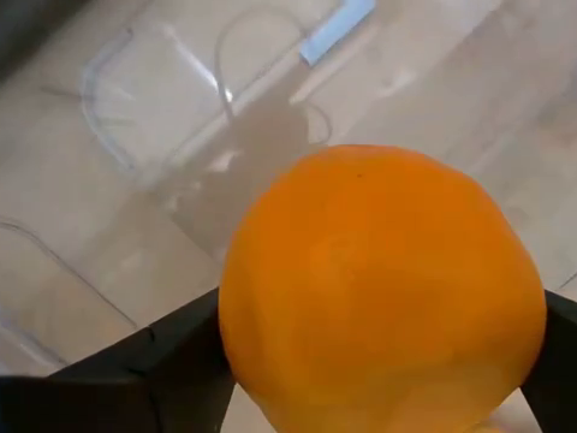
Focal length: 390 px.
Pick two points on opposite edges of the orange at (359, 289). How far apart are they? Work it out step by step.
Actual size ≈ 6.5 cm
Edges: (219, 289), (542, 289)
Apparent size = 542 − 219 = 323 px
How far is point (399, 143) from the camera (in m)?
0.177
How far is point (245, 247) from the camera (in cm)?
7.6
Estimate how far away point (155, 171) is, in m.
0.165
